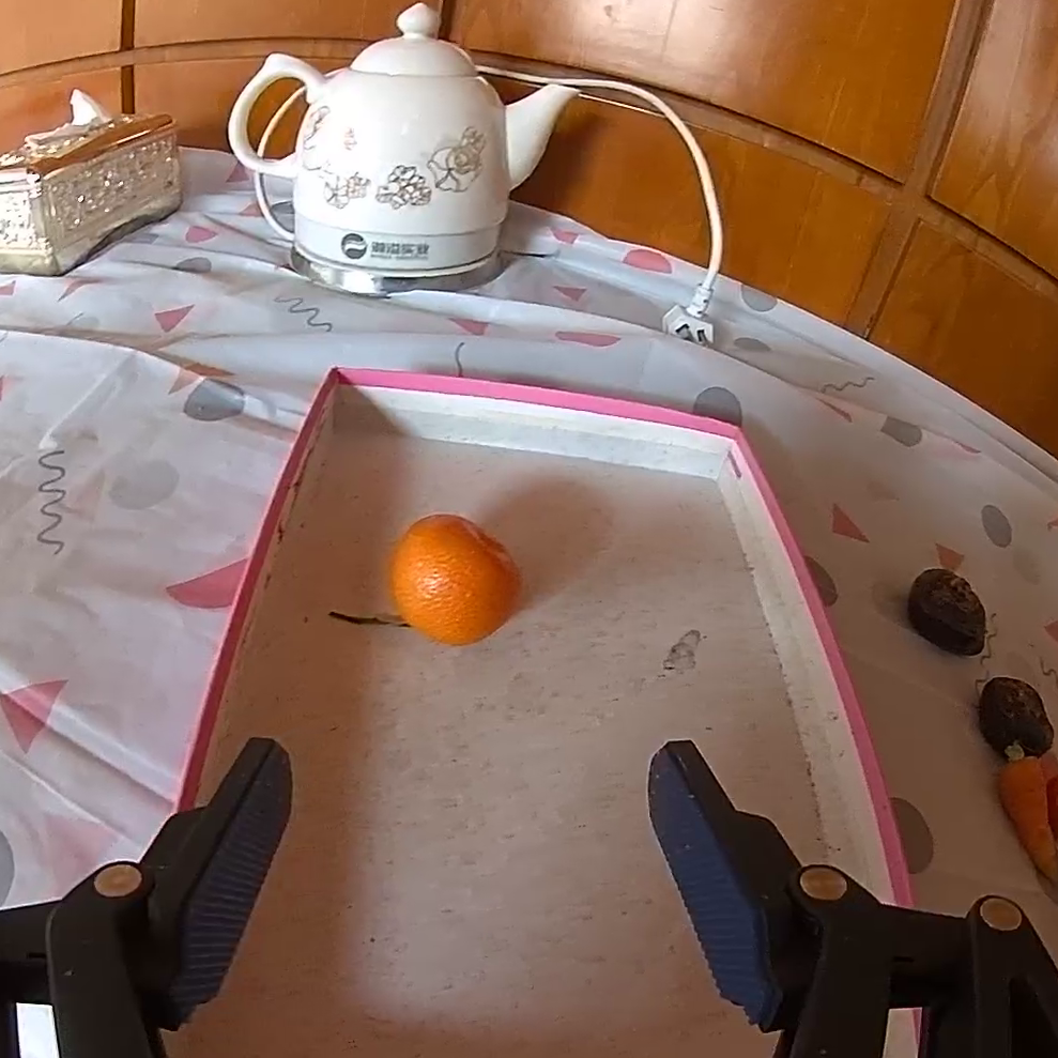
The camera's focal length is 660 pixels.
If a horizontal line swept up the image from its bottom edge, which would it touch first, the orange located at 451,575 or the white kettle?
The orange
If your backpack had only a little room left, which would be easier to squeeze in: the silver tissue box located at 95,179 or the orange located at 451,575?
The orange
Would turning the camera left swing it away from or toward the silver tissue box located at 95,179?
Toward
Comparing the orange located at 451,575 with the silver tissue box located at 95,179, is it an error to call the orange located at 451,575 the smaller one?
No
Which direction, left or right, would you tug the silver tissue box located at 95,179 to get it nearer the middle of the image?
Right
